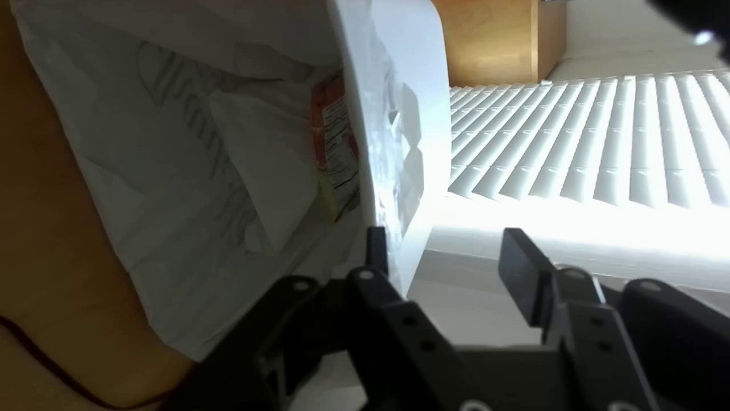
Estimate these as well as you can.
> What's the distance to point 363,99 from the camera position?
Point 363,99 is at a depth of 18.0 cm.
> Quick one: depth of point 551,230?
Relative to the camera, point 551,230 sits at a depth of 55.1 cm.
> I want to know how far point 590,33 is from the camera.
Point 590,33 appears at a camera distance of 186.9 cm.
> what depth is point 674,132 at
The z-distance from the camera to point 674,132 is 70.8 cm.
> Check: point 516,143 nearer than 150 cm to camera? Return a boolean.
true
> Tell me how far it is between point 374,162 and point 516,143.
The distance of point 374,162 from point 516,143 is about 67.2 cm.
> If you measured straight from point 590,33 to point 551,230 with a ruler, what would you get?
The direct distance between point 590,33 and point 551,230 works out to 171.9 cm.
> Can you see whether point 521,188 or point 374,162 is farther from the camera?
Of point 521,188 and point 374,162, the one sitting further away is point 521,188.
